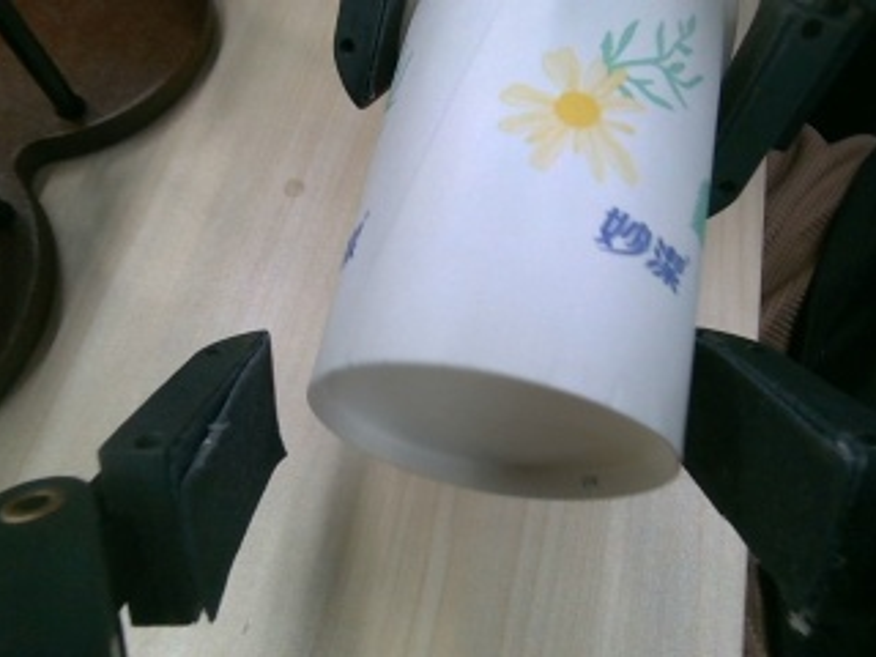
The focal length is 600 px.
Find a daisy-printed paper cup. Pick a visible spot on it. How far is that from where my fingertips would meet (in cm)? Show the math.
Where the fingertips would meet: pixel (472, 368), depth ≈ 11.4 cm
Daisy-printed paper cup: pixel (505, 359), depth ≈ 6.7 cm
Forward = object depth − fingertip depth = 6.7 − 11.4 = -4.7 cm
Right of the fingertips ≈ 0.0 cm
Down from the fingertips ≈ -0.4 cm
Distance = √(forward² + right² + down²) = √((-4.7)² + 0.0² + (-0.4)²) = 4.7 cm
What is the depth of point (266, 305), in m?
0.168
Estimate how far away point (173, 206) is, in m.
0.175
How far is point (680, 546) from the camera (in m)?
0.159
